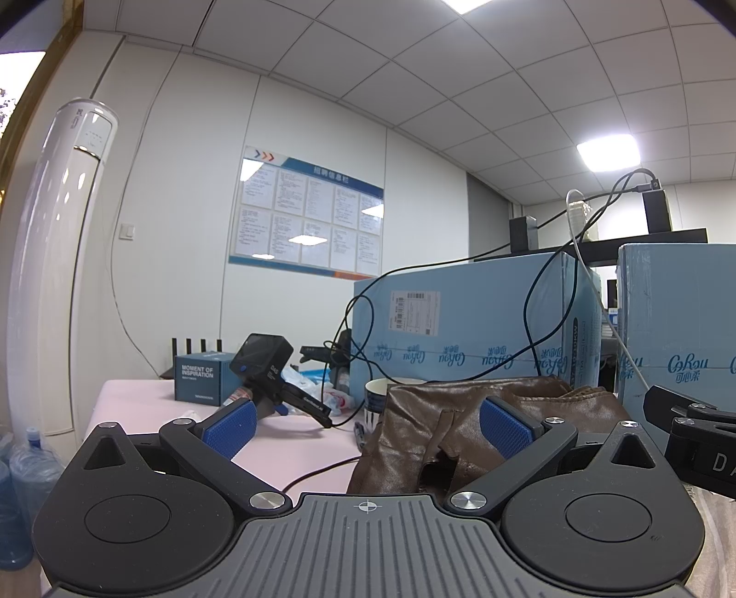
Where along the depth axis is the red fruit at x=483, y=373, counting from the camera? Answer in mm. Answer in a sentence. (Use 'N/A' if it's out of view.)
N/A
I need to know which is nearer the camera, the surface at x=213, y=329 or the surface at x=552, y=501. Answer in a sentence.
Between the surface at x=213, y=329 and the surface at x=552, y=501, the one closer to the camera is the surface at x=552, y=501.
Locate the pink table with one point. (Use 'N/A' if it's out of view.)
x=134, y=400
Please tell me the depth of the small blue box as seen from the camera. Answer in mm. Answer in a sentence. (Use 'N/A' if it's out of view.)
The distance from the camera to the small blue box is 617 mm.
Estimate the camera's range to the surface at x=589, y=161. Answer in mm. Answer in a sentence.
Looking through the camera, the surface at x=589, y=161 is about 2593 mm away.
